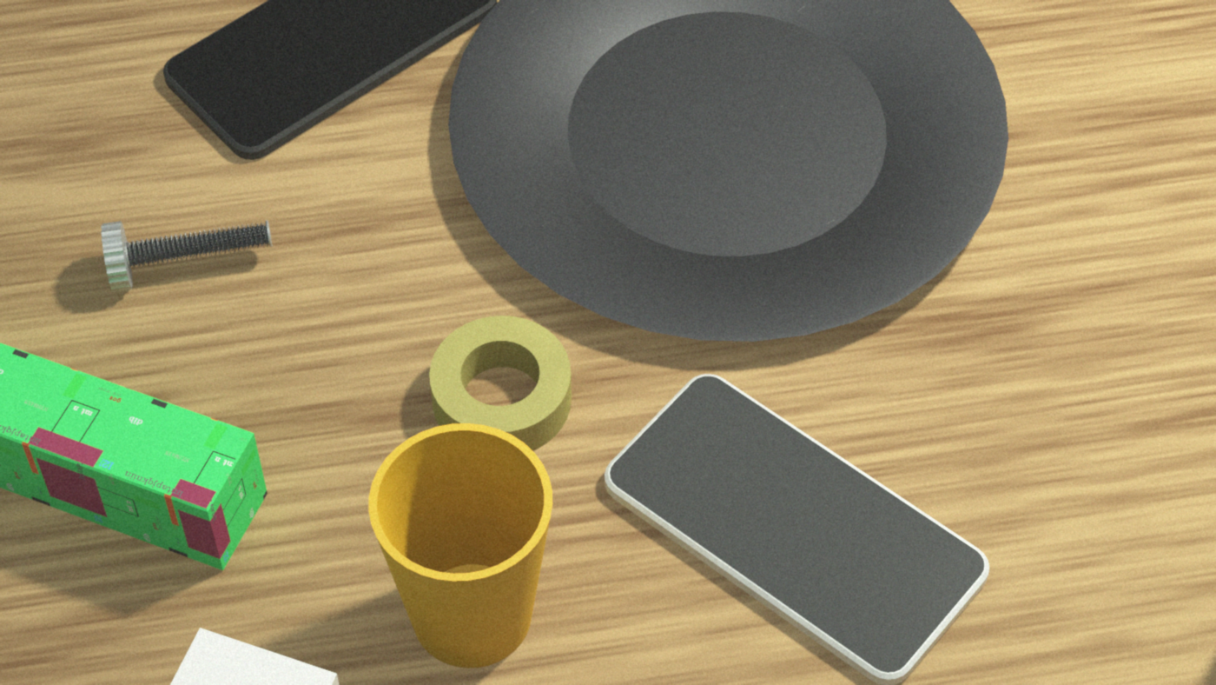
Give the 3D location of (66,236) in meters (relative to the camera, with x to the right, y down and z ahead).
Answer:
(-0.233, -0.046, 1.031)

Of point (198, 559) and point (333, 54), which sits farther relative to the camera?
point (333, 54)

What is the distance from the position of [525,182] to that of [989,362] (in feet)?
0.70

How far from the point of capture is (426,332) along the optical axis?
3.284 feet

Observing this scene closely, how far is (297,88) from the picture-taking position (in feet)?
3.50

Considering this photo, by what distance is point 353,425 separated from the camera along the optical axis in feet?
3.20

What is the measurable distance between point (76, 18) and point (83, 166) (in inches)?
3.50

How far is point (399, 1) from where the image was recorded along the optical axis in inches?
43.23

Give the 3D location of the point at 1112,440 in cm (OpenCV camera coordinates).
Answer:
(20.4, 4.0, 97.0)

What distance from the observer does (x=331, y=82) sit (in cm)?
107.0

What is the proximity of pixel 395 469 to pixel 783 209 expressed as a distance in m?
0.25

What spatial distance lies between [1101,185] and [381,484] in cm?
37.0

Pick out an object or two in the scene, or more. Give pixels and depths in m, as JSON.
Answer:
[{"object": "bolt", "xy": [171, 249], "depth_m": 1.006}]

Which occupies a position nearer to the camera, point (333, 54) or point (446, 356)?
point (446, 356)

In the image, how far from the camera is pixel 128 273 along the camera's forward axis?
1001 millimetres

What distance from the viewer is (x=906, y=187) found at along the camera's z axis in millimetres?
1034

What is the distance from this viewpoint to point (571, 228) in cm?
102.0

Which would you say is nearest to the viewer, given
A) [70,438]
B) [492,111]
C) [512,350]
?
[70,438]
